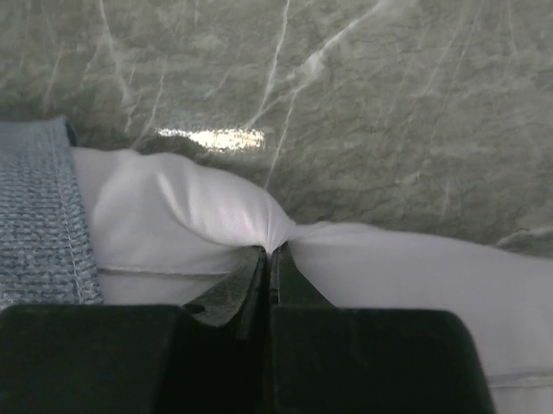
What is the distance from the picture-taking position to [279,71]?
236 mm

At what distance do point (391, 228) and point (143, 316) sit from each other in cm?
22.7

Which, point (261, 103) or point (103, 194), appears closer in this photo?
point (103, 194)

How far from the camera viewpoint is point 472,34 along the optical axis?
0.219 m

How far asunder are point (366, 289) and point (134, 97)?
21.2 cm

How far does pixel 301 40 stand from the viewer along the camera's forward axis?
0.760ft

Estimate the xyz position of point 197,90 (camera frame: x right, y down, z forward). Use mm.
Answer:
(-62, -83, 245)

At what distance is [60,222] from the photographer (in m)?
0.172

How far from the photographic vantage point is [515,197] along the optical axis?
229 mm

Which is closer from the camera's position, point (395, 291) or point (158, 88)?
point (395, 291)

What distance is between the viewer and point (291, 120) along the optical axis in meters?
0.240

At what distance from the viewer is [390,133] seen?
0.764ft

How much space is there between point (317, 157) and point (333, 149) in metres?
0.012

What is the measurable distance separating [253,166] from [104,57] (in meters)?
0.138

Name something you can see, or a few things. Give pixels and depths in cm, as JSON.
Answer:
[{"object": "pillow", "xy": [191, 216], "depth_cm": 17.3}]

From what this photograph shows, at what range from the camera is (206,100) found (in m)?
0.245

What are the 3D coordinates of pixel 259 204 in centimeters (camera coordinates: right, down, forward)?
(-1.2, 0.0, 16.7)

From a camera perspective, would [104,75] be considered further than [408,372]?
Yes
